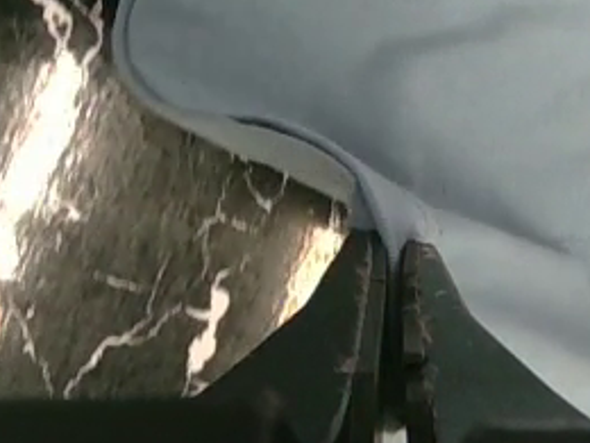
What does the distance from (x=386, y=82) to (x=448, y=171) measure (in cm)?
4.2

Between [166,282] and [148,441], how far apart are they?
0.787 ft

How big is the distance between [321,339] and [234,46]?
0.17 m

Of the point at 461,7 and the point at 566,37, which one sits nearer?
the point at 461,7

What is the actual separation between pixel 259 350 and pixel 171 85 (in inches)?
6.44

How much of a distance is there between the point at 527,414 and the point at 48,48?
185mm

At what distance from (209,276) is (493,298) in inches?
4.41

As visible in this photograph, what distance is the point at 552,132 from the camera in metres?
0.31

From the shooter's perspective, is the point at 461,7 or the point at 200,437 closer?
the point at 200,437

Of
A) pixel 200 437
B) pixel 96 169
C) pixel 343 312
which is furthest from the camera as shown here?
pixel 96 169

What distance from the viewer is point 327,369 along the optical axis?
8.9 cm

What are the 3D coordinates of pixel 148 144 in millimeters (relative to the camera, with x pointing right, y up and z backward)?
(-40, 22, -253)

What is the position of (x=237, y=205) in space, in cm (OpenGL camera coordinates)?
(-1.7, 0.5, -27.2)

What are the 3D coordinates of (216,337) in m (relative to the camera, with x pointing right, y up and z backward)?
(-0.024, -0.036, -0.287)

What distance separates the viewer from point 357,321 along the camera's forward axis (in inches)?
4.07

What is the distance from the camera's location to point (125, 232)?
26.1 cm

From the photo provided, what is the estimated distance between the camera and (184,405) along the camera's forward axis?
0.04m

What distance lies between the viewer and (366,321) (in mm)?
104

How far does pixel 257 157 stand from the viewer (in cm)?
26.8

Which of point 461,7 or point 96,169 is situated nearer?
point 96,169

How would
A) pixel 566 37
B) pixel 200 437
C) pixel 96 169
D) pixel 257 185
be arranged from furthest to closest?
pixel 566 37
pixel 257 185
pixel 96 169
pixel 200 437

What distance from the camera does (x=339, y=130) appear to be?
27.4 centimetres

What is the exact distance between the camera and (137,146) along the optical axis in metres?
0.25
